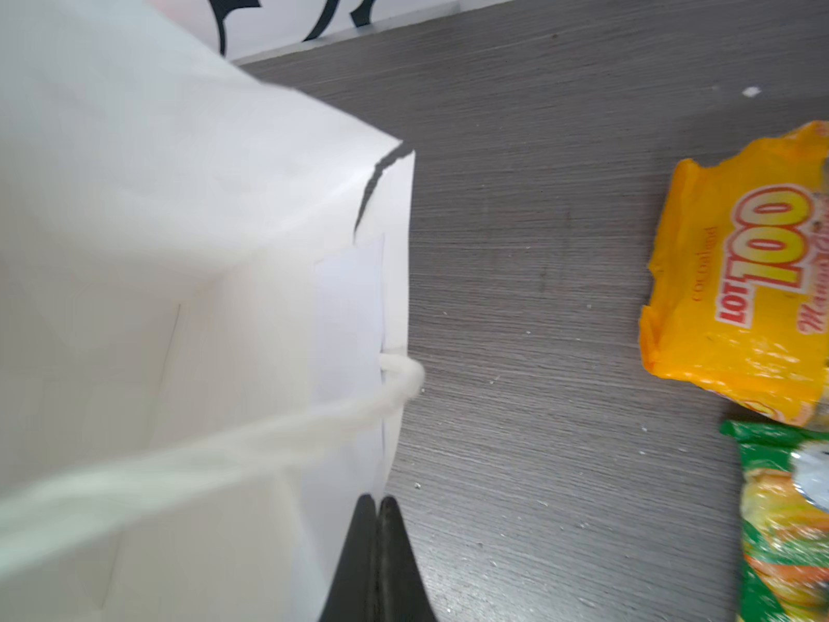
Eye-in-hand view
With respect to the gripper tips, the lateral displacement of the bag seen at (x=774, y=312) is 0.195 meters right.
In the camera picture, the vertical way to aim at the bag seen at (x=774, y=312) is up.
Along the gripper's pointing direction, the bag seen at (x=774, y=312) lies ahead of the fingertips by 0.091 meters.
